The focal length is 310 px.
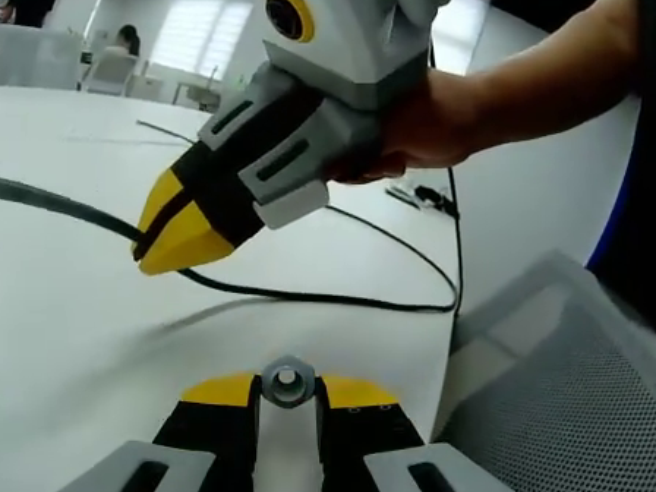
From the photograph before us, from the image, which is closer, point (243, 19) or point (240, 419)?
point (240, 419)

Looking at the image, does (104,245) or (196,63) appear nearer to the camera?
(104,245)

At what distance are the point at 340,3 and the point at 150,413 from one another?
7.52 inches

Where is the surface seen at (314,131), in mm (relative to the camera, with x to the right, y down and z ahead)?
(-5, -51, 131)

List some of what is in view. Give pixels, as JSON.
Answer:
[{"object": "cable gland", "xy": [287, 379]}]

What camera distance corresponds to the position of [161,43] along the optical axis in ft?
11.696

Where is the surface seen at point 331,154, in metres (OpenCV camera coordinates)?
(0.002, -0.039, 0.127)

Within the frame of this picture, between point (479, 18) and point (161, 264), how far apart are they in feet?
10.098

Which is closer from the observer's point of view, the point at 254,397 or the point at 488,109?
the point at 254,397

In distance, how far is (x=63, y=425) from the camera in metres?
0.081

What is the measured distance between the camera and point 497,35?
1.915 metres

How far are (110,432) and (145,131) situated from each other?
64.8 cm

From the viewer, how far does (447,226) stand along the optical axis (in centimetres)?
125.2

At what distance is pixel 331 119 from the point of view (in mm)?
130

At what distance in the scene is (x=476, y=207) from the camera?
87.60 inches

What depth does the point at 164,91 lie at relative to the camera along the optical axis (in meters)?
3.271

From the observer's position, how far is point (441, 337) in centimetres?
33.2

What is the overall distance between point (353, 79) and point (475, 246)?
7.964ft
